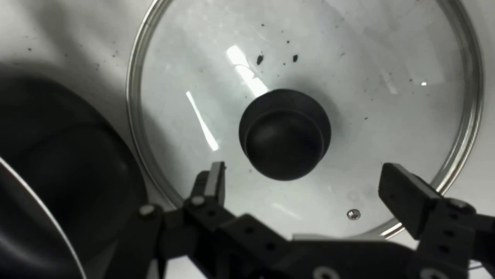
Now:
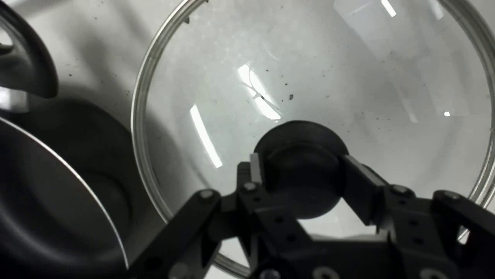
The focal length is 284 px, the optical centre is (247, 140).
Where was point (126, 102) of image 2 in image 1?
[98, 78]
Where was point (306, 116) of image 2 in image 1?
[312, 83]
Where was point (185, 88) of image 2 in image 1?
[163, 56]
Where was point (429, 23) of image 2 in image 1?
out of view
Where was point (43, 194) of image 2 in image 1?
[19, 191]
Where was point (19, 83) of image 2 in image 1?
out of view
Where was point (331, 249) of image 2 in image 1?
on the gripper
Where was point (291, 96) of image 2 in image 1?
[292, 58]
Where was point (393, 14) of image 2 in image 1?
out of view
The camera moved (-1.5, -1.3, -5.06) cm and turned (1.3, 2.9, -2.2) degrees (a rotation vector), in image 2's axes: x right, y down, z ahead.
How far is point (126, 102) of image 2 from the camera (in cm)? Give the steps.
In image 1: (98, 78)
Lens distortion: small
With the camera's turn undone = (98, 78) rotated by (-1.3, -2.9, 2.2) degrees = (82, 77)
Parallax in x = 82 - 126 = -44 px
Pixels from centre = 82 - 247 = -165 px
Depth = (focal length * move right - pixels from centre * move ahead) / parallax = (284 * (-1.5) - (-165) * (-5.06)) / (-44) = (-426 - 834.9) / (-44) = -1260.9 / (-44) = 28.7 cm
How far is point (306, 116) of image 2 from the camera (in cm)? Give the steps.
In image 1: (312, 83)
Lens distortion: small
With the camera's turn undone = (312, 83) rotated by (-1.3, -2.9, 2.2) degrees = (299, 92)
Parallax in y = 92 - 116 = -24 px
Pixels from centre = 92 - 140 = -48 px
Depth = (focal length * move down - pixels from centre * move ahead) / parallax = (284 * (-1.3) - (-48) * (-5.06)) / (-24) = (-369.2 - 242.88) / (-24) = -612.08 / (-24) = 25.5 cm
